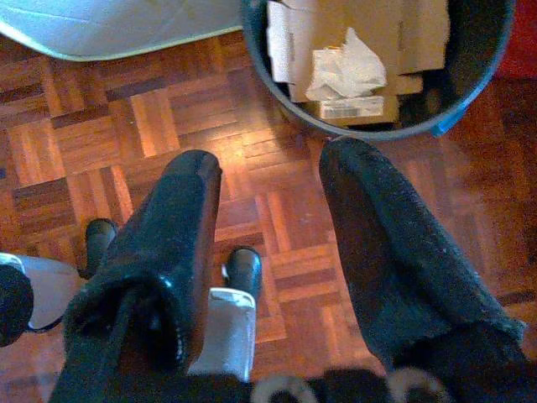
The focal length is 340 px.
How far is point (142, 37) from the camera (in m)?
0.631
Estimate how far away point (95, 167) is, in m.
0.707
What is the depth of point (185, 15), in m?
0.590
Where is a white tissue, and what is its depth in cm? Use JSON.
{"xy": [347, 71], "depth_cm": 51.7}
